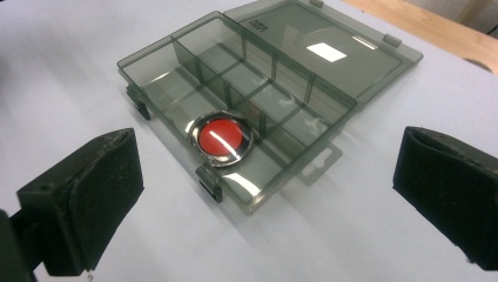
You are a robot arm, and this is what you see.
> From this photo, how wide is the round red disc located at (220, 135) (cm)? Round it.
4 centimeters, roughly.
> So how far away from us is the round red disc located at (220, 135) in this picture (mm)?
About 239 millimeters from the camera.
